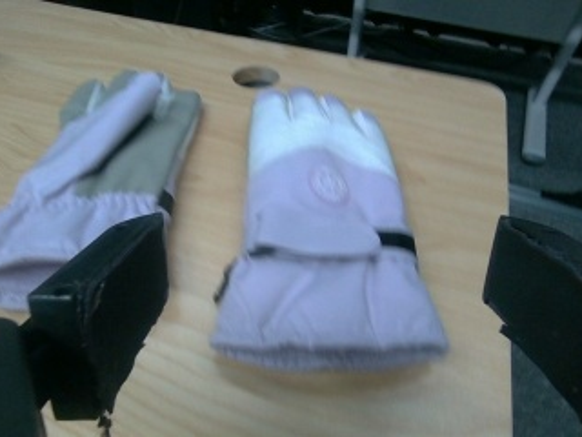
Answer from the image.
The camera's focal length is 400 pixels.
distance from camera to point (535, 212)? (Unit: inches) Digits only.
46.2
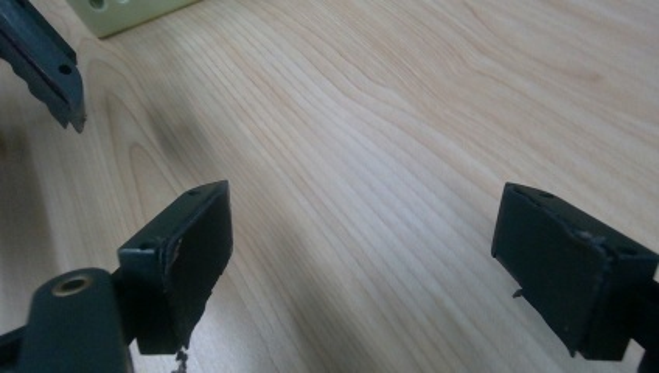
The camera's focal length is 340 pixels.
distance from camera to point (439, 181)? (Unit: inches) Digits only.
6.1
